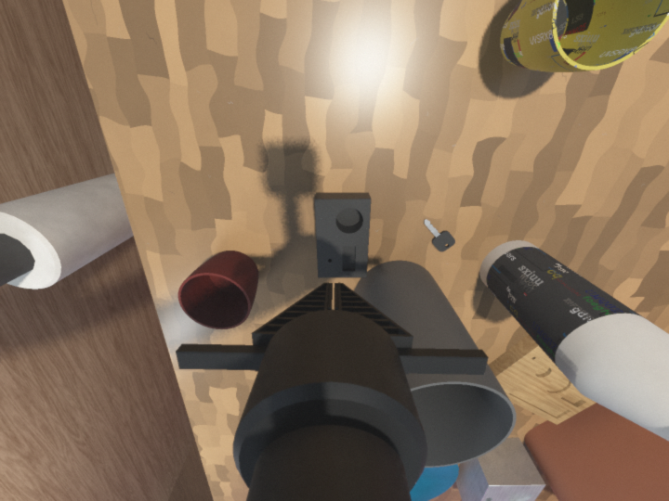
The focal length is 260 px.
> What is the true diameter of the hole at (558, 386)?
3.1 centimetres
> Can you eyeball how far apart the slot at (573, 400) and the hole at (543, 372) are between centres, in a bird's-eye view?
8.6 centimetres
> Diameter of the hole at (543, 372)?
2.0 centimetres
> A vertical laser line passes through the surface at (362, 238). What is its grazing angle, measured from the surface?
90°
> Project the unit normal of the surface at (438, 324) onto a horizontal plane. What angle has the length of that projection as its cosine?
0°
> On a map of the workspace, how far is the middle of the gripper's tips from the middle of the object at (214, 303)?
12.3 centimetres
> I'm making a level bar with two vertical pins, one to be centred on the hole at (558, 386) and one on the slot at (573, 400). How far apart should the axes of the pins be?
4.5 centimetres
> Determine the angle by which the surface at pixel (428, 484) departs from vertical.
77°
